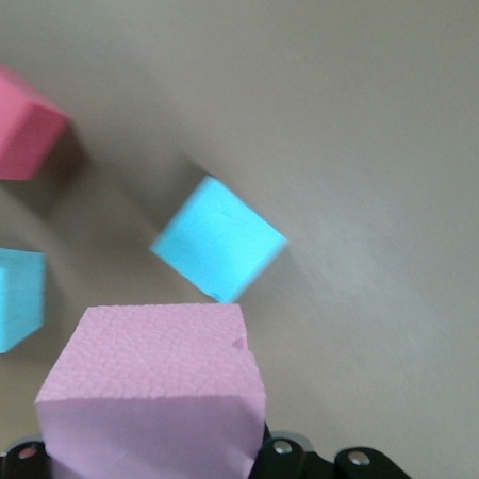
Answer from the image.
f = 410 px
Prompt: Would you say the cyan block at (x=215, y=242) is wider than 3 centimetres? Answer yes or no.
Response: Yes.

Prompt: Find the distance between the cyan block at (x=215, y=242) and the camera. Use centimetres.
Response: 25.5

